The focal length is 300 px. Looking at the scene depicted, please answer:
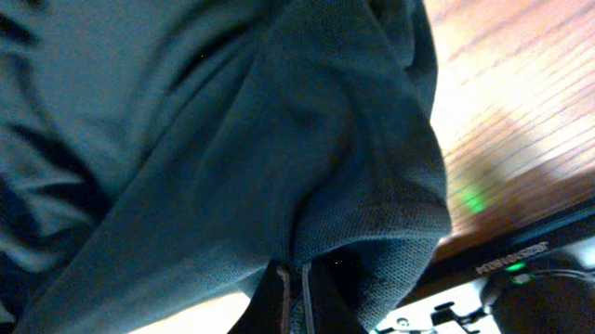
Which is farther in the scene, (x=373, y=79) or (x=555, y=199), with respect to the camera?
(x=555, y=199)

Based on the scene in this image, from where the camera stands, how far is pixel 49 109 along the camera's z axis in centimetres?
19.7

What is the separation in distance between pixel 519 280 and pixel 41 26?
329 millimetres

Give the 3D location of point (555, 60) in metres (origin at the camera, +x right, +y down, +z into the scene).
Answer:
(0.138, -0.056, 0.158)

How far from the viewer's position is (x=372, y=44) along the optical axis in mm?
130

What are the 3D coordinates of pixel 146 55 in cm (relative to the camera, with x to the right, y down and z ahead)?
(-8.6, -6.4, 17.4)

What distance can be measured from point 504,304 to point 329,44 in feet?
0.667

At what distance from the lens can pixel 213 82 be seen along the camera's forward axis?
6.87 inches

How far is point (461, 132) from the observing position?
0.183 meters

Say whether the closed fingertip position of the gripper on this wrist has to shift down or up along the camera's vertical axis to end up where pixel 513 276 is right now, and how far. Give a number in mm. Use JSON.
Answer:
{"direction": "down", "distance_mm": 38}

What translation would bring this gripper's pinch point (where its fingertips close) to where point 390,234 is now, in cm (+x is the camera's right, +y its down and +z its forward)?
(2.9, -1.4, -0.5)

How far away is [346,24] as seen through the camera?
0.131 metres

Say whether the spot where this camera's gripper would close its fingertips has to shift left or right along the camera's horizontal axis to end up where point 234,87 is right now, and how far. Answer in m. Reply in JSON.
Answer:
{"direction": "left", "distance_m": 0.034}

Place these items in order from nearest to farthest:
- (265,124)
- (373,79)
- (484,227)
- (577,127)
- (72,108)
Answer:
1. (373,79)
2. (265,124)
3. (577,127)
4. (72,108)
5. (484,227)

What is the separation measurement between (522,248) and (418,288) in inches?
2.94

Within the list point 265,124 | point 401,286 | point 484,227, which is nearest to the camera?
point 401,286

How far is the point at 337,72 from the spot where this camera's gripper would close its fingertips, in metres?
0.089

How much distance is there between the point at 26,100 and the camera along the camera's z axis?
19.4 cm

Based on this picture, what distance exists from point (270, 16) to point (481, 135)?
143 millimetres

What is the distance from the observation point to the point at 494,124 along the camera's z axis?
179 mm

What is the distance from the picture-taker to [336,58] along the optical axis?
0.441 feet

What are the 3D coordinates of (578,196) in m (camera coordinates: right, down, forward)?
(0.186, 0.020, 0.196)

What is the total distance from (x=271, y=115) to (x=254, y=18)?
0.054m

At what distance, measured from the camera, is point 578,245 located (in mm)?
179

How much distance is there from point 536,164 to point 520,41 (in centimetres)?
8.0

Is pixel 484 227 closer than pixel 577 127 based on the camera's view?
No
